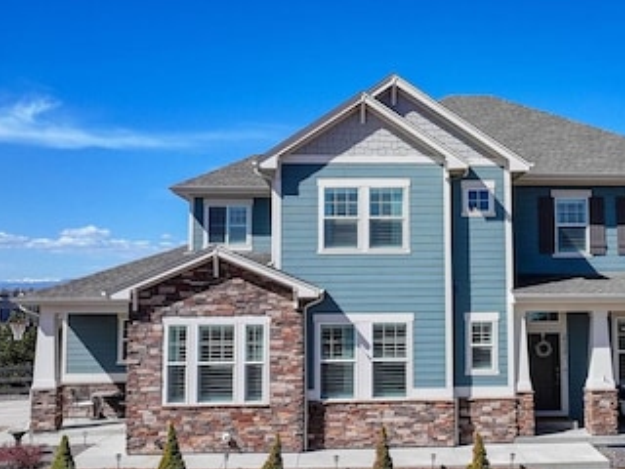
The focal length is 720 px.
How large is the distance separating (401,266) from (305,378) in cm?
312

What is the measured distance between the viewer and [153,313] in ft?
51.0

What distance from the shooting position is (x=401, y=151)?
15960 mm

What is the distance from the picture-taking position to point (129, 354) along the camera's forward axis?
51.3ft

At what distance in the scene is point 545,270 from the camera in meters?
17.1

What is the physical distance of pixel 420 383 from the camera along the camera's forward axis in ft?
50.9

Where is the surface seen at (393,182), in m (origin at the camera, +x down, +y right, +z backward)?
(-1.15, 1.83, -15.89)

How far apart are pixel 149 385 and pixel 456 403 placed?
6.43 meters

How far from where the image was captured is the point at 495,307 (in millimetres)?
15776

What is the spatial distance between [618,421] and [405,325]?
5.33m

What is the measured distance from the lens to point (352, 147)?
52.7 feet

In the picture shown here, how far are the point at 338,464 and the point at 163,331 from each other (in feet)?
15.0

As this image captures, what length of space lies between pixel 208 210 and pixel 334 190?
4.57m

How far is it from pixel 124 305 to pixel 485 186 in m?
9.74

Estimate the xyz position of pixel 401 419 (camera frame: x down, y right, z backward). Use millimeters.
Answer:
(3967, 1944, -15450)

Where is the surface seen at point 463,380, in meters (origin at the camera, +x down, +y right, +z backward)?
(3.23, 3.37, -15.71)

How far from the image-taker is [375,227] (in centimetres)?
1593

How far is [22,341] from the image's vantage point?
3053cm
